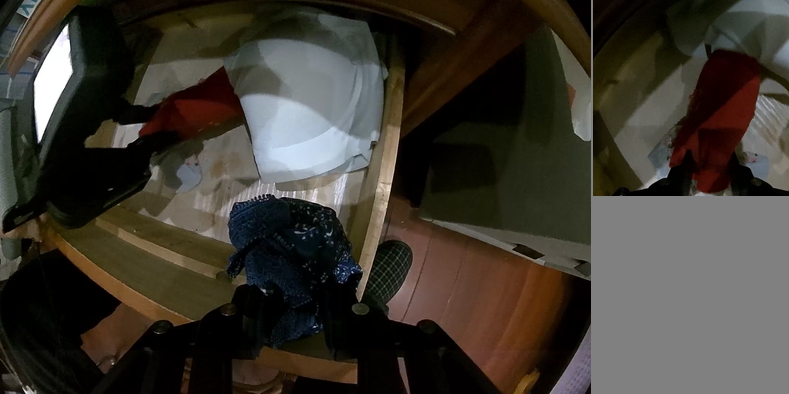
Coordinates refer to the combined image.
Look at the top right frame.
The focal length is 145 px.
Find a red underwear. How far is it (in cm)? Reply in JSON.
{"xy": [724, 113], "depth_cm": 10.4}
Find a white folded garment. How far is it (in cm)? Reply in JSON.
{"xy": [771, 42], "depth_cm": 9.3}
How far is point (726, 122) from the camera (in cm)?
10.4
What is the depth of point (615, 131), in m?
0.174
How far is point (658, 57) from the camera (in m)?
0.172
